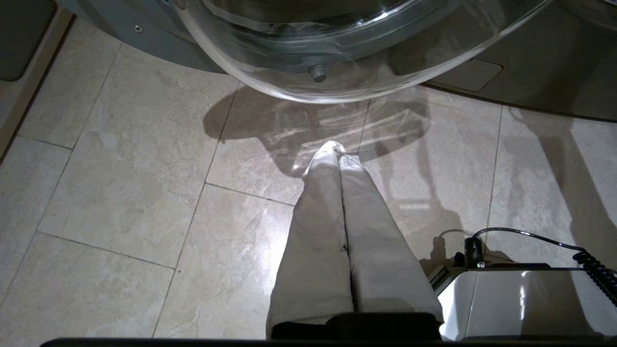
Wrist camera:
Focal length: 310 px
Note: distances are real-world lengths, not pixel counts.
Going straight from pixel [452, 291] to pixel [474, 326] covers 58 millimeters.
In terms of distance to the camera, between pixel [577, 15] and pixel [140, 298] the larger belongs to pixel [140, 298].
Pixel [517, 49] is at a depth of 628 millimeters.
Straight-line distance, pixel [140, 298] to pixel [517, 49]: 979 millimeters.
